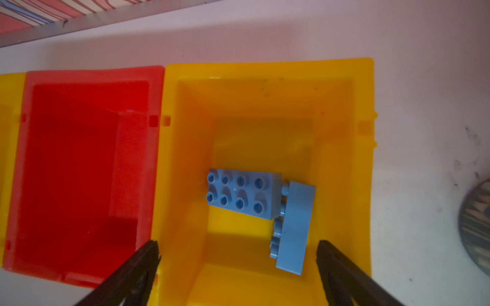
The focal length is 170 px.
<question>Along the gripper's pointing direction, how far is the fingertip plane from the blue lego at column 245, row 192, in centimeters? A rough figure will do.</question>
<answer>5 cm</answer>
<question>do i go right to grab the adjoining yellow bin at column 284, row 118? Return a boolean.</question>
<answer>True</answer>
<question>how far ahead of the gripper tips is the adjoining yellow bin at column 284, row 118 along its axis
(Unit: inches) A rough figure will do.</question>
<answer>4 in</answer>
